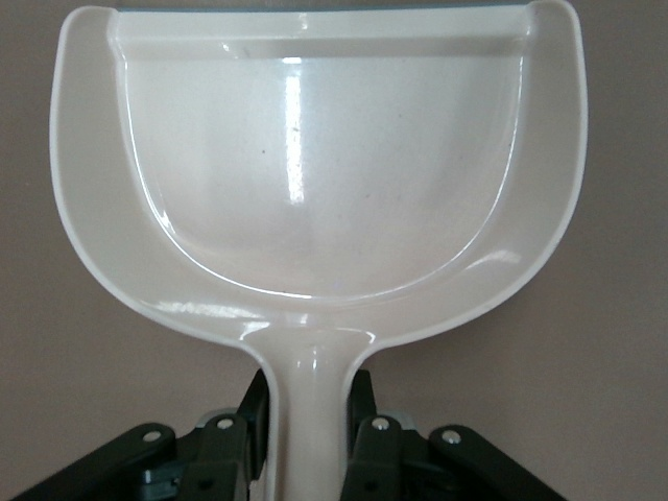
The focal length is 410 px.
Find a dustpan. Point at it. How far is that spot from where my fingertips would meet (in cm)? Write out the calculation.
Where the fingertips would meet: at (311, 407), depth ≈ 16.4 cm
Dustpan: at (311, 190), depth ≈ 21.1 cm
Forward = object depth - fingertip depth = 21.1 - 16.4 = 4.7 cm
Right of the fingertips ≈ -0.3 cm
Down from the fingertips ≈ -9.6 cm
Distance = √(forward² + right² + down²) = √(4.7² + (-0.3)² + (-9.6)²) = 10.7 cm
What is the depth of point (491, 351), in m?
0.229
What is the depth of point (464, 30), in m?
0.198
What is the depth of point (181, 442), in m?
0.116
